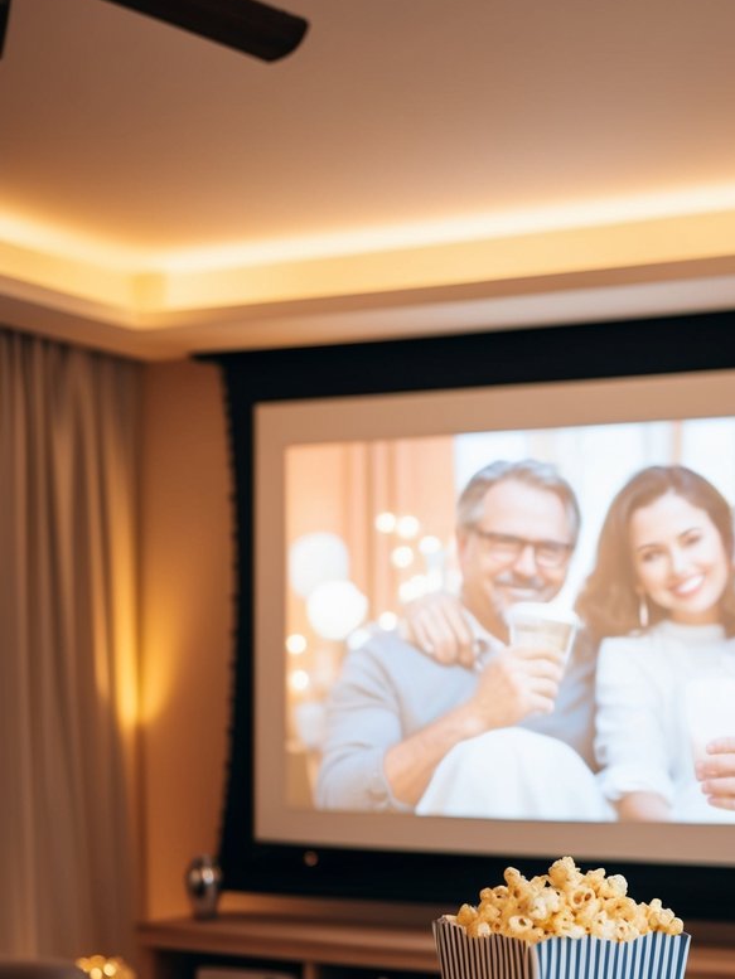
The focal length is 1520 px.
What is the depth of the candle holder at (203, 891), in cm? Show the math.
Edge pixels: (203, 855), (203, 919)
True span ≈ 22.5 cm
Span in pixels = 919 − 855 = 64 px
Distance = focal length × true span / span in pixels = 1520 × 22.5 / 64 = 534.4 cm
